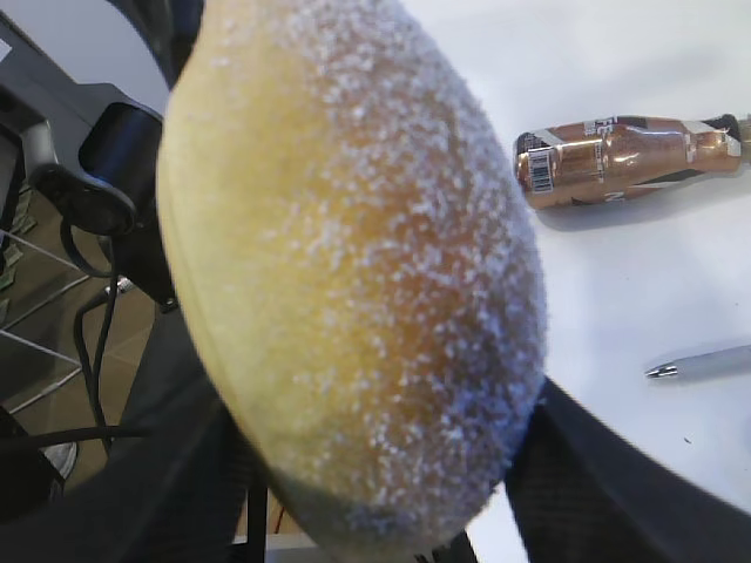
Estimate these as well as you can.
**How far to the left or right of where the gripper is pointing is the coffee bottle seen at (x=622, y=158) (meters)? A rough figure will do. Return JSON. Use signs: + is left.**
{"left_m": -0.17}

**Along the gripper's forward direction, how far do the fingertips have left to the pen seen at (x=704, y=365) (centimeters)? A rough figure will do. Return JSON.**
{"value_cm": 16}

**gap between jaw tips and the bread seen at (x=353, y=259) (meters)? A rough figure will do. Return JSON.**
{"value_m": 0.05}

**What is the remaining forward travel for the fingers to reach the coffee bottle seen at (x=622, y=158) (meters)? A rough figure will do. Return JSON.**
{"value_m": 0.27}

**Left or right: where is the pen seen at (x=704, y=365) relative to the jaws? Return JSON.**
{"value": "right"}

